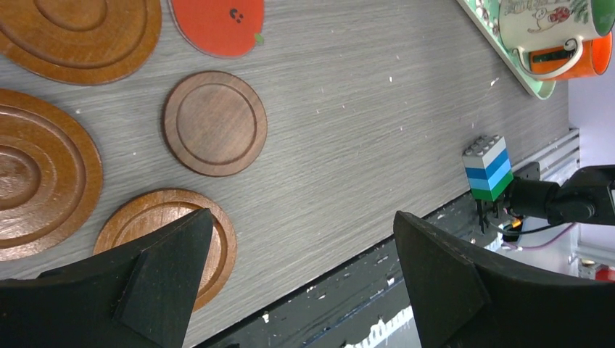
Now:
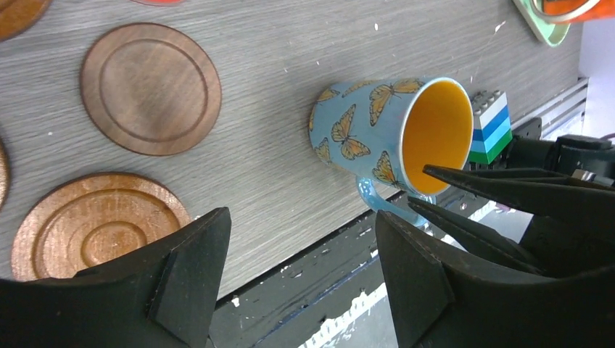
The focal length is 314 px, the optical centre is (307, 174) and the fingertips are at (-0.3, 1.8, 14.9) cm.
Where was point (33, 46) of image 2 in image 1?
[133, 86]
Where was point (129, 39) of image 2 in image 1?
[202, 83]
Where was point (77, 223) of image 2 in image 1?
[146, 230]
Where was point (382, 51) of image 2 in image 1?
[396, 98]
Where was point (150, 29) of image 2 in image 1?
[218, 75]
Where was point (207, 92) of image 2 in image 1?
[256, 126]
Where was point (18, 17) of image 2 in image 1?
[130, 65]
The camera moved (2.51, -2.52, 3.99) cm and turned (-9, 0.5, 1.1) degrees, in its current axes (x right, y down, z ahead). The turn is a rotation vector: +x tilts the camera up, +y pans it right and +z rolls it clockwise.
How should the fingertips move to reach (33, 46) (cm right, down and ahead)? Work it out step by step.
In image 1: (133, 86)
Lens distortion: small
Without the rotation = (133, 86) rotated by (9, -0.5, -1.1) degrees = (117, 33)
Shift in x = 117 - 33 = 84 px
Pixels from centre = 117 - 307 = -190 px
Depth = (focal length · move right - pixels from centre · move ahead) / shift = (314 · 2.51 - (-190) · 3.99) / 84 = (788.14 - (-758.1)) / 84 = 1546.24 / 84 = 18.4 cm
Right of the camera ≈ -16.2 cm
Down from the camera ≈ -7.6 cm
From the fingertips = (right, down, depth) - fingertips = (-16.2, -7.6, 18.4) - (-0.3, 1.8, 14.9) = (-15.9, -9.4, 3.5) cm
Between the fingers? no
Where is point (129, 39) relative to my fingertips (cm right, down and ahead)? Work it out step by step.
In image 1: (202, 83)
Lens distortion: small
Without the rotation = (202, 83) rotated by (9, -0.5, -1.1) degrees = (190, 28)
Shift in x = 190 - 129 = 61 px
Pixels from centre = 190 - 307 = -117 px
Depth = (focal length · move right - pixels from centre · move ahead) / shift = (314 · 2.51 - (-117) · 3.99) / 61 = (788.14 - (-466.83)) / 61 = 1254.97 / 61 = 20.6 cm
Right of the camera ≈ -11.8 cm
Down from the camera ≈ -9.0 cm
From the fingertips = (right, down, depth) - fingertips = (-11.8, -9.0, 20.6) - (-0.3, 1.8, 14.9) = (-11.5, -10.8, 5.7) cm
Between the fingers? no
